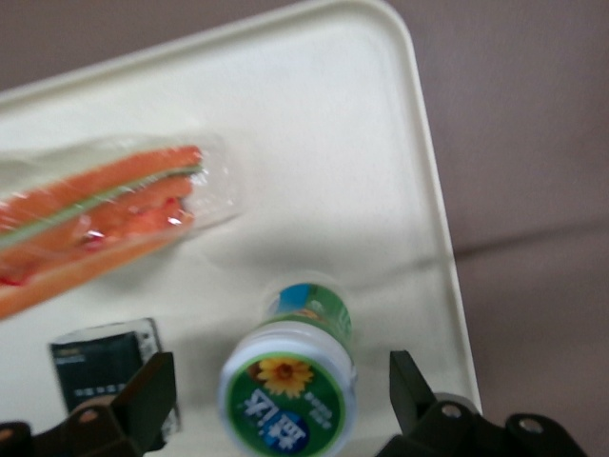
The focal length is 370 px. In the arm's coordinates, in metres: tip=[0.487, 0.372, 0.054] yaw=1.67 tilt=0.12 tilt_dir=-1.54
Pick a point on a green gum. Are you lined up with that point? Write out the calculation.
Green gum: at (288, 387)
Spot straight below the gripper: (285, 355)
Offset right in the picture ≈ 0.005 m
Offset up in the picture ≈ -0.003 m
Picture right, in the arm's axes = (cos(yaw), sin(yaw)) = (cos(1.67), sin(1.67)) = (-0.099, 0.995)
Picture up, in the arm's axes = (-sin(yaw), cos(yaw)) = (-0.995, -0.099)
Move = offset right × picture right + offset up × picture up = 0.005 × (-0.099, 0.995) + (-0.003) × (-0.995, -0.099) = (0.002, 0.005) m
Target = tip + move = (0.487, 0.372) + (0.002, 0.005) = (0.489, 0.377) m
Length of the move = √(0.002² + 0.005²) = 0.005 m
Lined up (within 0.02 m)? 0.005 < 0.02, so yes
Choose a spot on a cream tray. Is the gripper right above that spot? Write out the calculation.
Cream tray: at (381, 143)
Spot straight below the gripper: (285, 355)
Offset right in the picture ≈ 0.043 m
Offset up in the picture ≈ 0.093 m
Picture right, in the arm's axes = (cos(yaw), sin(yaw)) = (cos(1.67), sin(1.67)) = (-0.099, 0.995)
Picture up, in the arm's axes = (-sin(yaw), cos(yaw)) = (-0.995, -0.099)
Move = offset right × picture right + offset up × picture up = 0.043 × (-0.099, 0.995) + 0.093 × (-0.995, -0.099) = (-0.097, 0.034) m
Target = tip + move = (0.487, 0.372) + (-0.097, 0.034) = (0.390, 0.406) m
Length of the move = √((-0.097)² + 0.034²) = 0.103 m
Lined up (within 0.02 m)? 0.103 ≥ 0.02, so no
